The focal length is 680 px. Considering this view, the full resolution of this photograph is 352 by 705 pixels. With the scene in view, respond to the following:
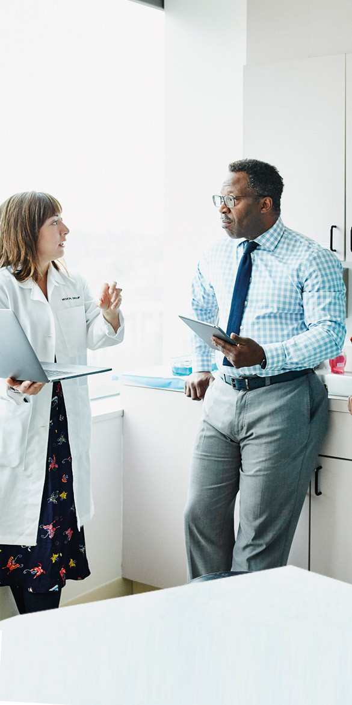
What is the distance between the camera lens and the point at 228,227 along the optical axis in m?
2.06

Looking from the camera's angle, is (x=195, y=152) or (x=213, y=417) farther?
(x=195, y=152)

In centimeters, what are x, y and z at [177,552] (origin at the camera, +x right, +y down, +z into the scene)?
(1, 78, 265)

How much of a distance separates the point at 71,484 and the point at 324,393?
2.74ft

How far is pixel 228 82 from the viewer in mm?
2863

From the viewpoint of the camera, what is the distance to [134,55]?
308 centimetres

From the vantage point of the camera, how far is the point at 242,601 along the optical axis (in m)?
0.33

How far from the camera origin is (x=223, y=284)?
2.15 meters

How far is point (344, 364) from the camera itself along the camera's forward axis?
100 inches

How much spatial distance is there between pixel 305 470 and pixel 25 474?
0.84 metres

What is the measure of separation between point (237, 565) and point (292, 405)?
54 cm

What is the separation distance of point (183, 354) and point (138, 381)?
0.50 m

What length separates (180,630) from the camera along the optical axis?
307 millimetres

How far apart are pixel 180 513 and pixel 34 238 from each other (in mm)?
1233

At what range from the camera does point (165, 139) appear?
122 inches

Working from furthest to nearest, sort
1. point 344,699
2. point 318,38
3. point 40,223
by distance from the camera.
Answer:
point 318,38
point 40,223
point 344,699

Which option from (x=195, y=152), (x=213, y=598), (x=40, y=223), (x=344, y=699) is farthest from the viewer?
(x=195, y=152)

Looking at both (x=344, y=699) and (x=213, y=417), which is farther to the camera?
(x=213, y=417)

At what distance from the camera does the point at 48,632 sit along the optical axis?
304 millimetres

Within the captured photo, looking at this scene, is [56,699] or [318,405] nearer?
[56,699]

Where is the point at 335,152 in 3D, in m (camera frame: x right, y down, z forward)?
(0.57, -0.71, 2.41)

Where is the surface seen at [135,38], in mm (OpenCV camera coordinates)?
(-185, -1416, 3066)

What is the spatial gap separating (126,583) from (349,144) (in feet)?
6.32
